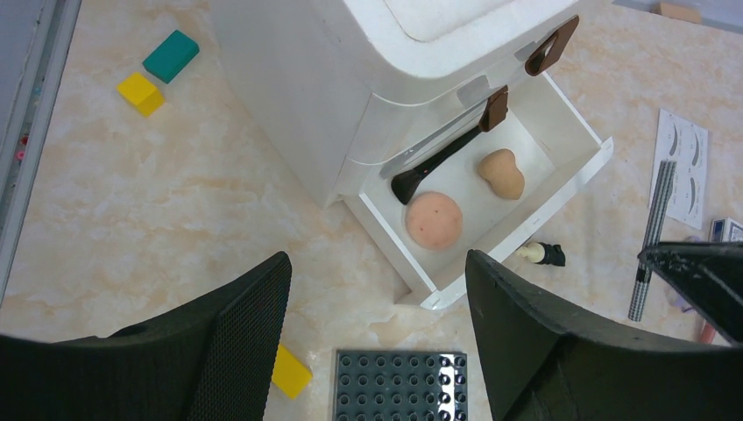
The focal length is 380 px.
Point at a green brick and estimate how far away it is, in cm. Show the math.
Pixel: (176, 52)
Opposite edges: (153, 75), (189, 38)
Size in the image = √((189 - 153)² + (75 - 38)²) = 52 px
Actual size ≈ 5.1 cm
Depth = focal length · actual size / size in the image = 380 · 5.1 / 52 = 37.3 cm
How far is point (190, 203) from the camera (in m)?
0.351
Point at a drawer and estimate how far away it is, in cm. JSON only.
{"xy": [561, 153], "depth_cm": 42.4}
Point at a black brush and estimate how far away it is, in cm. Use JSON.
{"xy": [406, 181], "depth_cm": 38.1}
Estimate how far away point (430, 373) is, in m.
0.360
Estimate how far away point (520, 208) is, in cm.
39.8
